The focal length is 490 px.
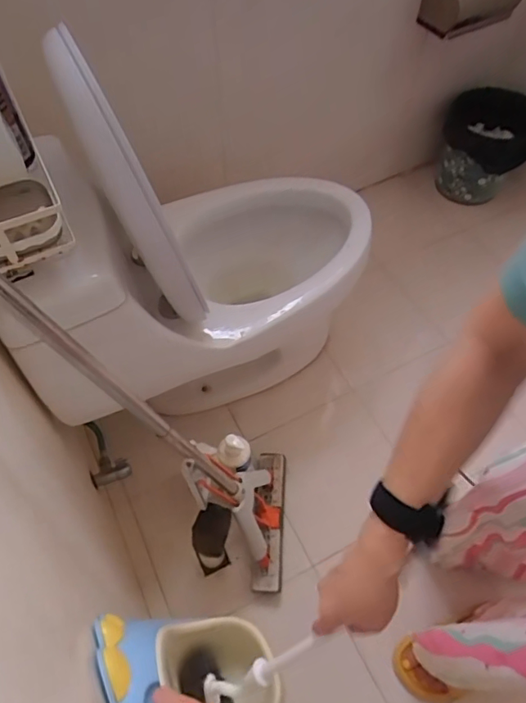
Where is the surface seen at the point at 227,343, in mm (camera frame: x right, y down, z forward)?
(-65, -17, 855)

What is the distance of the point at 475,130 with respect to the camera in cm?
143.0

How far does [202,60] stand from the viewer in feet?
3.13

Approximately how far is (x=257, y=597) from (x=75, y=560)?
518mm

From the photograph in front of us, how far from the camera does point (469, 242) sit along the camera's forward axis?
1.47 m

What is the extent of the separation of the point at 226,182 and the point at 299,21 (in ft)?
1.52

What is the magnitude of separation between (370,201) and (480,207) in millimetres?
318

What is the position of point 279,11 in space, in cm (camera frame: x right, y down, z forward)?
(3.0, -68.0, 94.8)

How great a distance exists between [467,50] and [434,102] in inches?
5.69

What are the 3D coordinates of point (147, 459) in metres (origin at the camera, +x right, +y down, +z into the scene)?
(-0.251, 0.227, 1.045)

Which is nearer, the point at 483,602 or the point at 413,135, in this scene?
the point at 483,602

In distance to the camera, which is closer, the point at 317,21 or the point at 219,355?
the point at 219,355

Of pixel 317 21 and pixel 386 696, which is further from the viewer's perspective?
pixel 317 21

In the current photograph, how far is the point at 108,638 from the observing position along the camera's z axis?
1.771ft

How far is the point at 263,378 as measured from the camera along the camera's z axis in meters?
1.20

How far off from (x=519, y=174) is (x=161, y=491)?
1.33 metres

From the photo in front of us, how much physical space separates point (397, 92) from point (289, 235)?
617mm

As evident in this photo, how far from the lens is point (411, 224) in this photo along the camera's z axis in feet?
4.76

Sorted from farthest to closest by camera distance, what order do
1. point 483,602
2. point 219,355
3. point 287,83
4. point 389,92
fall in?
1. point 389,92
2. point 287,83
3. point 483,602
4. point 219,355

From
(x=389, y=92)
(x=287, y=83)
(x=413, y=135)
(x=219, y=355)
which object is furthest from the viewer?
(x=413, y=135)

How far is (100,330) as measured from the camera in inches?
26.65

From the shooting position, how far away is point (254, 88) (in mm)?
1139

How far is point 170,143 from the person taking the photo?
3.780 ft
